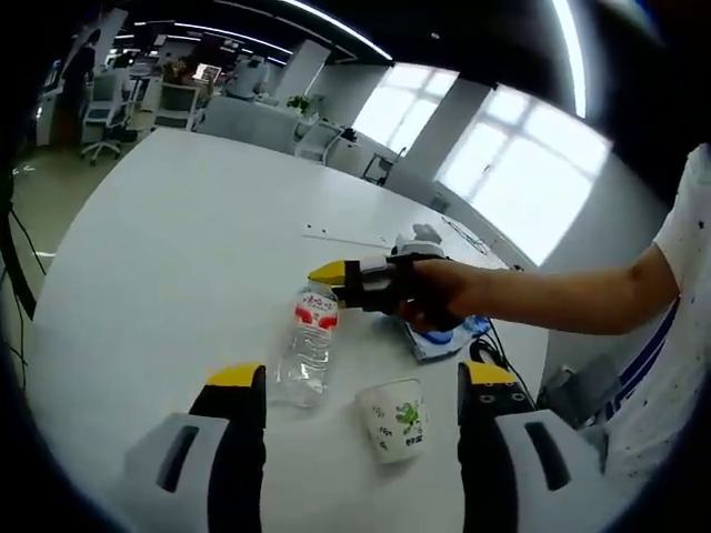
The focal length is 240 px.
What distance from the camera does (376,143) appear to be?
3612 mm

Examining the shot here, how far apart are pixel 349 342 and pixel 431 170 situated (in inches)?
120.39

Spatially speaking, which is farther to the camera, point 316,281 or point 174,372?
point 316,281

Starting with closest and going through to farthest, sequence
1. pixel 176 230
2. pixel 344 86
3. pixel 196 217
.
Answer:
pixel 176 230 < pixel 196 217 < pixel 344 86

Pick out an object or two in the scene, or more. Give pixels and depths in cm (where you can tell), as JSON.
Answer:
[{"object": "white table", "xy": [166, 244], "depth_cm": 23.9}, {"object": "clear water bottle", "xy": [306, 350]}, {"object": "white paper cup", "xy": [390, 420], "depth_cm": 18.0}]

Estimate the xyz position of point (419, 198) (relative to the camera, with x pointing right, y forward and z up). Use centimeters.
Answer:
(47.7, 186.4, 55.2)

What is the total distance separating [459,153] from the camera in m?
2.62

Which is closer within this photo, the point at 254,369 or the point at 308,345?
the point at 254,369

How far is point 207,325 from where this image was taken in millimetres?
204

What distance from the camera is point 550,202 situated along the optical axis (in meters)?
1.82

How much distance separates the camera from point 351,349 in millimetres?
290

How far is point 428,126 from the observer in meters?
2.88

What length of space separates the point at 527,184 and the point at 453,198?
95.6cm

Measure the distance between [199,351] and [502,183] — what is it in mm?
2895

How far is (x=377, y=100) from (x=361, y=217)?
13.803 ft

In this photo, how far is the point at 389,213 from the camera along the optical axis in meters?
0.90

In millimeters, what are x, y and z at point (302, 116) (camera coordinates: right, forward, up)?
(-843, 2758, 2098)

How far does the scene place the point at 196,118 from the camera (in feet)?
5.59
